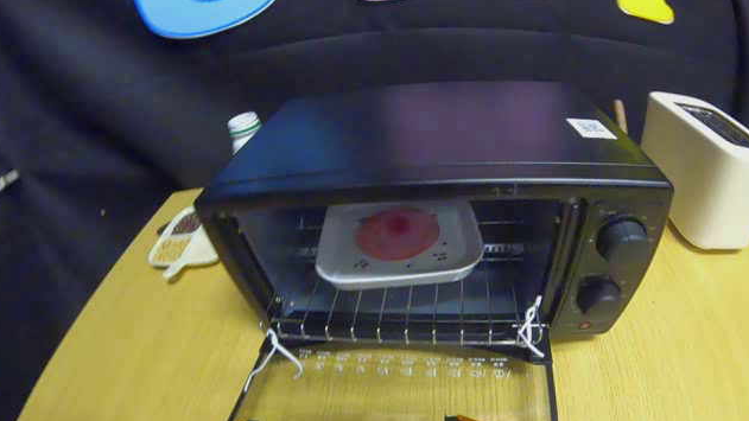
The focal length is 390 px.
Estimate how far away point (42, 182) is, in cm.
67.5
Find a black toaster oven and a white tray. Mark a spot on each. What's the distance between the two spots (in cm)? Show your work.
Black toaster oven: at (435, 214), depth: about 36.7 cm
White tray: at (350, 269), depth: about 33.4 cm
Difference in the image plane: about 10.2 cm
Depth difference = 36.7 - 33.4 = 3.3 cm
Straight-line distance = sqrt(difference in the image plane^2 + depth difference^2) = sqrt(10.2^2 + 3.3^2) = 10.7 cm
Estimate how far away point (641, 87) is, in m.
0.54
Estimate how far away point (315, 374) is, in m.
0.35
